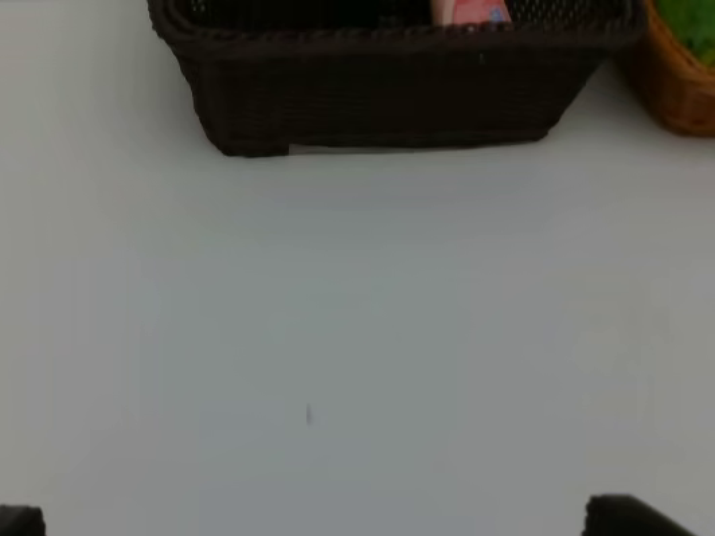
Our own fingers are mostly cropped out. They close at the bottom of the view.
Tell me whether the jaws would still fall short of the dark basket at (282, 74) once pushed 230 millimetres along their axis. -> Yep.
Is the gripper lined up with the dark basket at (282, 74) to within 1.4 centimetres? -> Nope.
